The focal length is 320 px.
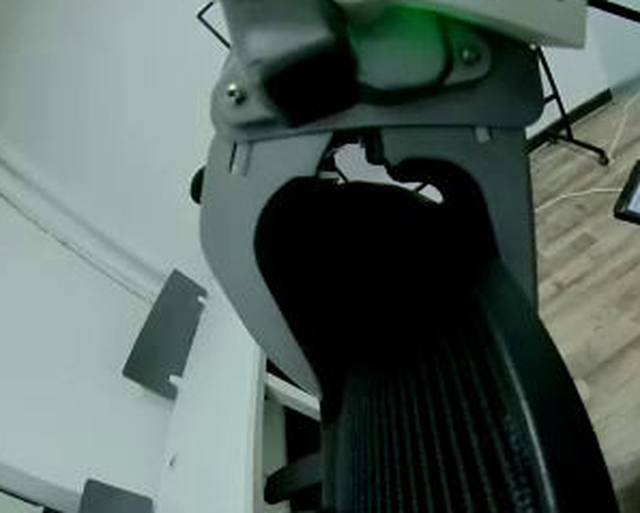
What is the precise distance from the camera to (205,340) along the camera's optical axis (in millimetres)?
1539

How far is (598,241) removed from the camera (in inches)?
44.65

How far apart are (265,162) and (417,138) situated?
0.05 m

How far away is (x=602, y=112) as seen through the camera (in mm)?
1720

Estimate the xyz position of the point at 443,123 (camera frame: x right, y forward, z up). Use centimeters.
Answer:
(3.7, 10.3, 4.6)

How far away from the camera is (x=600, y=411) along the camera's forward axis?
0.69 metres

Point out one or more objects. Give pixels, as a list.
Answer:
- ribbed mesh backrest (458, 479)

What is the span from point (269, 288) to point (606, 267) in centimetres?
148.3

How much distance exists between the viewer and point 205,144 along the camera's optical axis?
6.198 ft

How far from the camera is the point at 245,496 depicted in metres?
0.62

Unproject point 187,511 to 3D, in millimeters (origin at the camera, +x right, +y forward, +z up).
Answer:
(-432, 762, -670)

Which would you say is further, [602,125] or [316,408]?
[602,125]

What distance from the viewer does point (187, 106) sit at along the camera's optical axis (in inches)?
70.73

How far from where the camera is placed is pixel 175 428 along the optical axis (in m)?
1.20

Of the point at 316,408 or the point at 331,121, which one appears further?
the point at 316,408

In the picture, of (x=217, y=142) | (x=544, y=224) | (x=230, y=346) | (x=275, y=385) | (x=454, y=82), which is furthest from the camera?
(x=544, y=224)

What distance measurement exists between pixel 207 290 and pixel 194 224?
40.7 cm
